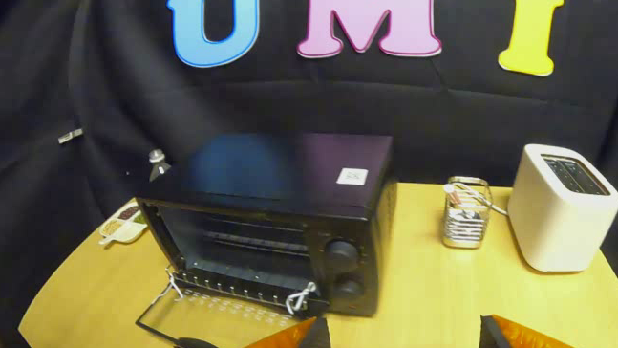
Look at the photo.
- Please estimate how far the white toaster at (562, 207) lies from point (295, 60). (Use null if it's out of view.)
- 27.7 in.
- Locate the yellow worktop with one point. (Use null if it's out of view.)
- (414, 289)
- Locate the oven and estimate the distance from the camera (inches). (Use null if it's out of view.)
- (280, 231), 19.4 in
